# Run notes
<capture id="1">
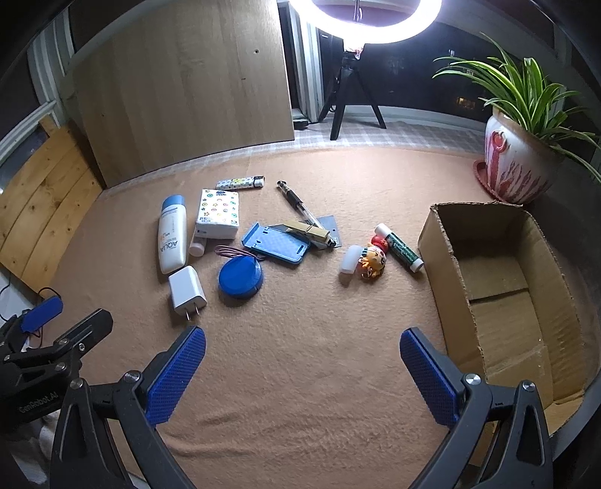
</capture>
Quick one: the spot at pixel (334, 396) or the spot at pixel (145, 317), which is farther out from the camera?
The spot at pixel (145, 317).

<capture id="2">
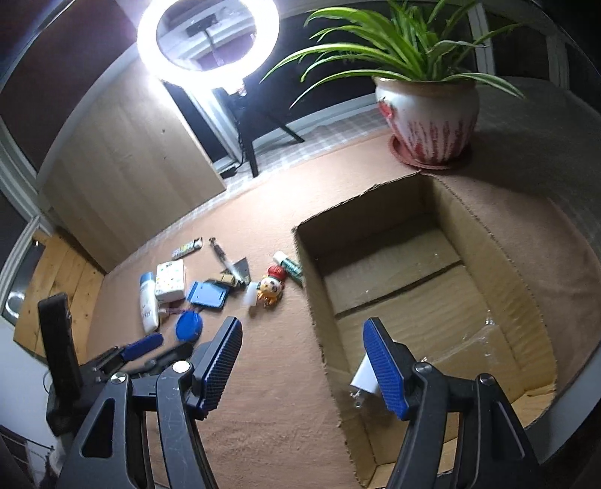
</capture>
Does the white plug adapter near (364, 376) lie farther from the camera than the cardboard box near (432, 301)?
No.

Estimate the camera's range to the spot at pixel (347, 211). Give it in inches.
10 in.

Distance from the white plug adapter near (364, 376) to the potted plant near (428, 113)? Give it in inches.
12 in.

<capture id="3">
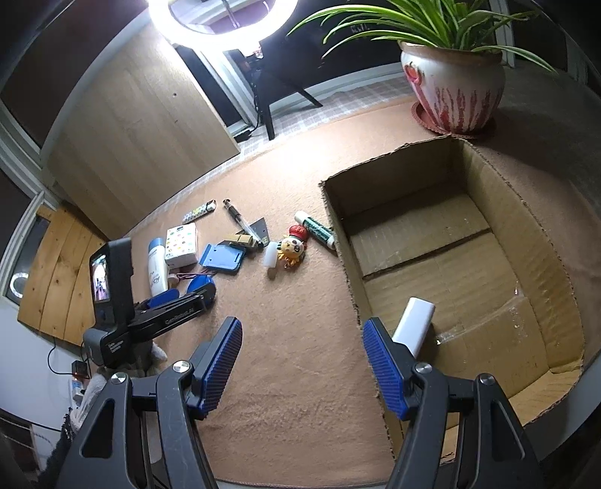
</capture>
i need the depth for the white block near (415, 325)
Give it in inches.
6 in.

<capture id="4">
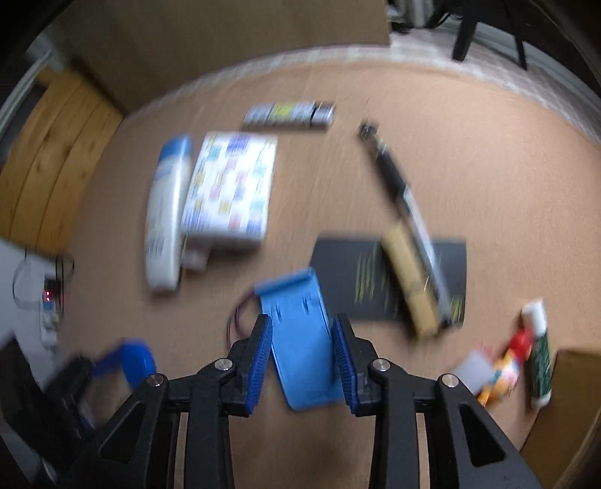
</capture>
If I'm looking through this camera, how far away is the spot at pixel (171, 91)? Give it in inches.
11 in.

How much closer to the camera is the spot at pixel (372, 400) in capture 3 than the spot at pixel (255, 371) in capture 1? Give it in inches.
1 in.

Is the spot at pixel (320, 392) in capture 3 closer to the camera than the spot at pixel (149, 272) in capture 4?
No.

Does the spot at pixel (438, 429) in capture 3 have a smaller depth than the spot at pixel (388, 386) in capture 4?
Yes.

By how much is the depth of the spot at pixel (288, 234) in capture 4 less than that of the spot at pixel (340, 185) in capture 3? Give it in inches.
3 in.

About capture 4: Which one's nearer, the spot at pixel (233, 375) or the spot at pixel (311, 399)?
The spot at pixel (233, 375).

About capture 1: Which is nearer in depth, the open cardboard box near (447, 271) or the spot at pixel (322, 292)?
The open cardboard box near (447, 271).

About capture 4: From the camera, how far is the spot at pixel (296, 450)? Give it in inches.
5 in.

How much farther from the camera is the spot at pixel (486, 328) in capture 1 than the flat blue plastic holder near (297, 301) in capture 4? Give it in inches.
2 in.

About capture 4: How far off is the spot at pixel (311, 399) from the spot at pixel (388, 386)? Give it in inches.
3 in.

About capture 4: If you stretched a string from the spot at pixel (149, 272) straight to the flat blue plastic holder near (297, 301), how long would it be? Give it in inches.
5 in.

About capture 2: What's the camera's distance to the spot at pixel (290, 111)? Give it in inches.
21 in.

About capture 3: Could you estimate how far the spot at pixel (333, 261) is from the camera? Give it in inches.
10 in.

